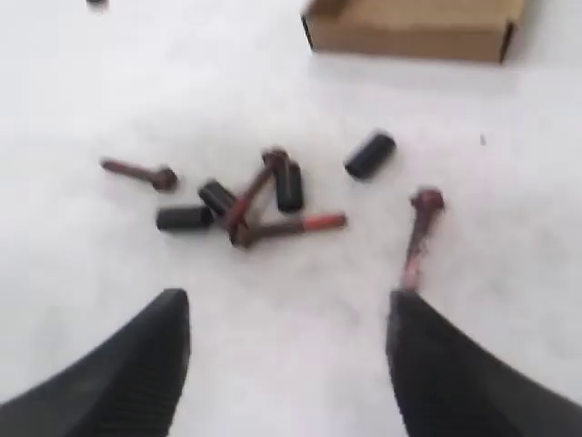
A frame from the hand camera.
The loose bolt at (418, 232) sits twenty-six centimetres from the camera.
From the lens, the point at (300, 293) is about twenty-six centimetres away.
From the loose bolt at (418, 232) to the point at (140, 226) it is nineteen centimetres.
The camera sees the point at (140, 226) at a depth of thirty-two centimetres.
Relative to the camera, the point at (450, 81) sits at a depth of thirty-two centimetres.
